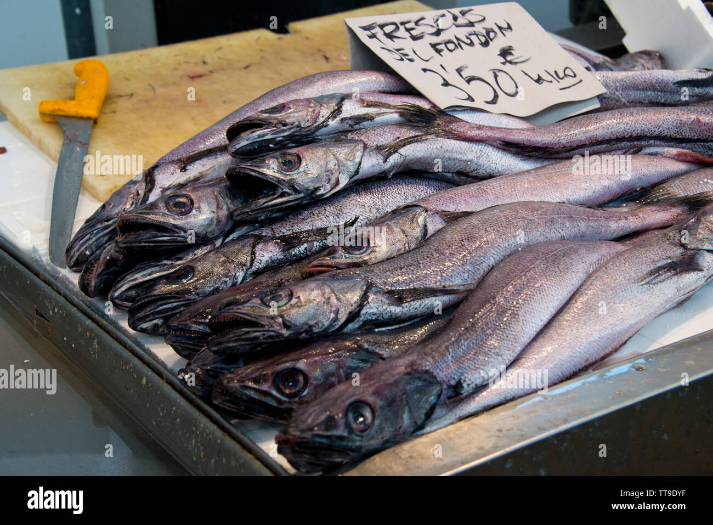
Prompt: In this image, is the point at x=672, y=432 over 1000 mm away from the camera? Reply YES or NO.
Response: NO

Prompt: For my depth test, please say which of the fish located at x=496, y=192 and the knife is the farther object.
Response: knife

Prompt: In this image, is the point at x=13, y=333 over 500 mm away from the camera? Reply YES or NO.
Response: YES

Prompt: Please tell me whether the point at x=405, y=310 or the point at x=191, y=154 is farther from the camera.
Response: point at x=191, y=154

